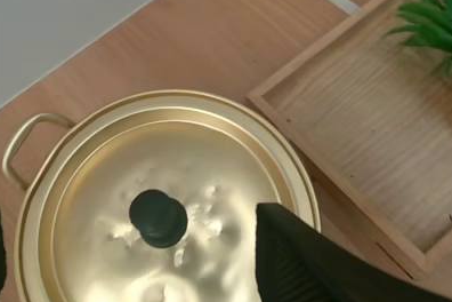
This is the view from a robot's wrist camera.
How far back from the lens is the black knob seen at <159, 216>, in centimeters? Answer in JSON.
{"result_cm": 22.1}
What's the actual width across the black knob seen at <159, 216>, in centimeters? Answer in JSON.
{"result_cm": 3.3}
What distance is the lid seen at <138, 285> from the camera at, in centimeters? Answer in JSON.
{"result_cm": 23.2}
